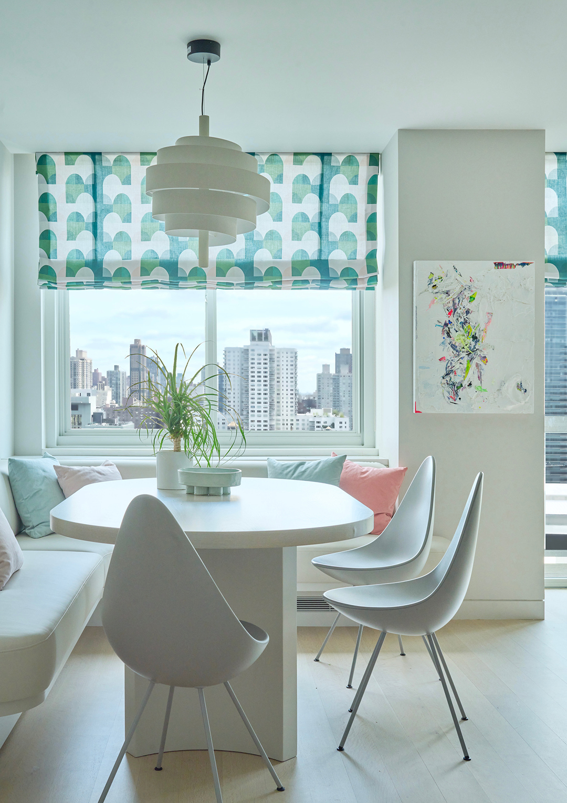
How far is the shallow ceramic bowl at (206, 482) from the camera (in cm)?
223.8
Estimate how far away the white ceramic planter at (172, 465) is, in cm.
236.9
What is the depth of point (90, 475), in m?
3.472
